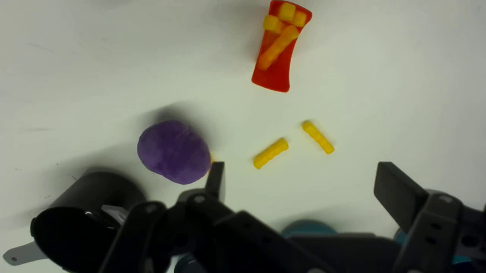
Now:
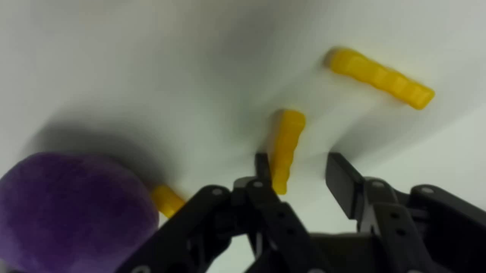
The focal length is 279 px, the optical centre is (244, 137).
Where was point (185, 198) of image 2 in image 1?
[212, 162]
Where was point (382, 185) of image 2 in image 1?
on the gripper
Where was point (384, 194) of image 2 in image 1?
on the gripper
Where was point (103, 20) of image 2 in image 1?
[221, 77]
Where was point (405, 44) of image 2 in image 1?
[328, 129]
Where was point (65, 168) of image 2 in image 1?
[186, 131]
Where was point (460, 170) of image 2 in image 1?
[335, 186]
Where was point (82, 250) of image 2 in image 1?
[187, 166]
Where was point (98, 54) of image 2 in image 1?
[211, 88]
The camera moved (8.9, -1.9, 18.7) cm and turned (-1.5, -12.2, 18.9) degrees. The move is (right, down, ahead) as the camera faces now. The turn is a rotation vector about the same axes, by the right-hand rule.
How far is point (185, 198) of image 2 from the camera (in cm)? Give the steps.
Same point in image 1: (212, 162)
Lens distortion: small
Without the rotation = (212, 162) rotated by (1.5, 12.2, -18.9) degrees = (279, 154)
Disparity in x = 279 - 185 = 94 px
Pixels from centre = 279 - 244 = 35 px
Depth = (focal length · move right - pixels from centre · move ahead) / disparity = (279 · 8.9 - 35 · 18.7) / 94 = (2483.1 - 654.5) / 94 = 1828.6 / 94 = 19.5 cm
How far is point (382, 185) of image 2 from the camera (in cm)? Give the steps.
Same point in image 1: it moves with the camera, so can't triangulate
Depth ≈ 12.5 cm
